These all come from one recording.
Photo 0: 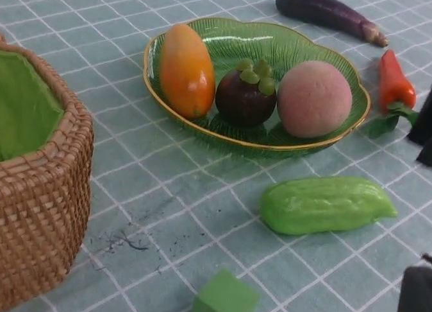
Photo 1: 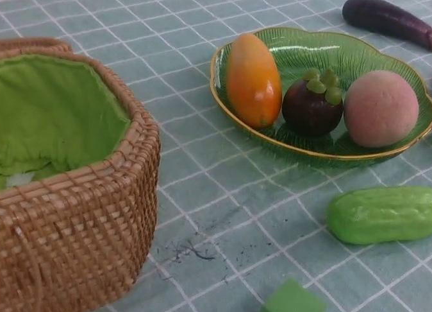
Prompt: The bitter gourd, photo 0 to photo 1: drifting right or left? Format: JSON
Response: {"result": "right"}

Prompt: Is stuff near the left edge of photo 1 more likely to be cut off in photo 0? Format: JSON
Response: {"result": "yes"}

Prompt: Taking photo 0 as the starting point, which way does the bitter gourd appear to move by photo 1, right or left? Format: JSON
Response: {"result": "right"}

